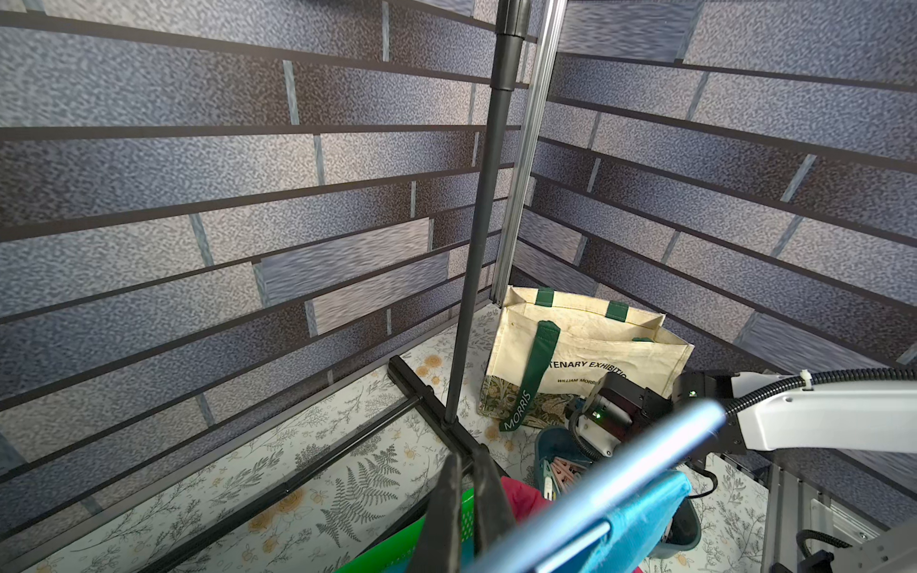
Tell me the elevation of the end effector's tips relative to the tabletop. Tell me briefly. The fingertips are 462 millimetres off the tabletop.
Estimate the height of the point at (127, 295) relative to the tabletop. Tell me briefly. The point at (127, 295) is 285 millimetres above the tabletop.
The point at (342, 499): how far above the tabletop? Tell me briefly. Relative to the tabletop, the height of the point at (342, 499) is 0 millimetres.
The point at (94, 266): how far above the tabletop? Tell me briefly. Relative to the tabletop, the height of the point at (94, 266) is 328 millimetres.
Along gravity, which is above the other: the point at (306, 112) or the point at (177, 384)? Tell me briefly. The one that's higher is the point at (306, 112).
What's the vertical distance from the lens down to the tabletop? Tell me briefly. The lens's height over the tabletop is 555 millimetres.
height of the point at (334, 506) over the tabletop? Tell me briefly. Relative to the tabletop, the height of the point at (334, 506) is 0 millimetres.
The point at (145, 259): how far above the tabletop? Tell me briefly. Relative to the tabletop, the height of the point at (145, 259) is 324 millimetres.
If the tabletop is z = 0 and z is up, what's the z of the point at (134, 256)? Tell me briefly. Measured up from the tabletop, the point at (134, 256) is at 331 millimetres.
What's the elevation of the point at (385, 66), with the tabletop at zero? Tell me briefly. Measured up from the tabletop, the point at (385, 66) is at 546 millimetres.
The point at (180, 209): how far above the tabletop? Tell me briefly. Measured up from the tabletop, the point at (180, 209) is at 375 millimetres.
